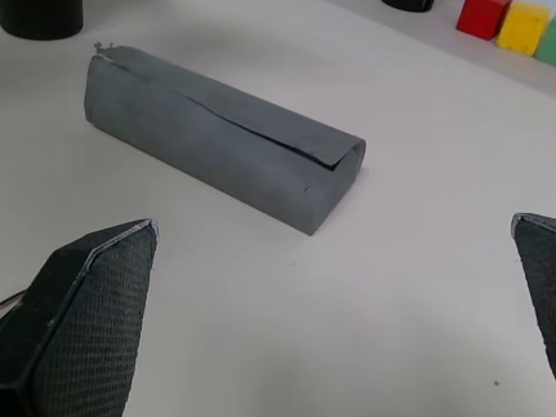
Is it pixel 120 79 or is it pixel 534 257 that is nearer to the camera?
pixel 534 257

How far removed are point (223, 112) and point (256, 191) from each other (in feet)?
0.15

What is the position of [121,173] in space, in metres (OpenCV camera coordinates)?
(-0.081, -0.018, 0.267)

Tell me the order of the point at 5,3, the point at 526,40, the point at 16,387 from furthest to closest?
1. the point at 526,40
2. the point at 5,3
3. the point at 16,387

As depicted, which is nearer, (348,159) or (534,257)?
(534,257)

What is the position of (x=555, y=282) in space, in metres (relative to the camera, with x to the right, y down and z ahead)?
(0.047, 0.013, 0.085)

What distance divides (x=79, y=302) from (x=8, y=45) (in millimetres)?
368

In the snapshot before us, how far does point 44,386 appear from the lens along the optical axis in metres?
0.06

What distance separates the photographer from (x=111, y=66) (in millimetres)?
275

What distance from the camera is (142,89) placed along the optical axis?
268 mm

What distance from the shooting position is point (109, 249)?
79 millimetres

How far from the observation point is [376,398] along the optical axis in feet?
0.57

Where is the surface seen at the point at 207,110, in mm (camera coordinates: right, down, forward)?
(-36, -50, 260)

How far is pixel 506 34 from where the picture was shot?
1.684ft

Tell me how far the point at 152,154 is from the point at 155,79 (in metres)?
0.04

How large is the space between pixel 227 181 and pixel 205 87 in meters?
0.06

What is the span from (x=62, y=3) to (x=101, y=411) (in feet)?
1.23

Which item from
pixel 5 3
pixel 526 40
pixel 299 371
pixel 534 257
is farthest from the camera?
pixel 526 40

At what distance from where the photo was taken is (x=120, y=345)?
0.08 m

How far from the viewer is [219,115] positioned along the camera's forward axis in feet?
0.85

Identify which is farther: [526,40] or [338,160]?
[526,40]

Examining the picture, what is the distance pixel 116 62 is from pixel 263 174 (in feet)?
0.35

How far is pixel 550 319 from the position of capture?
87 mm
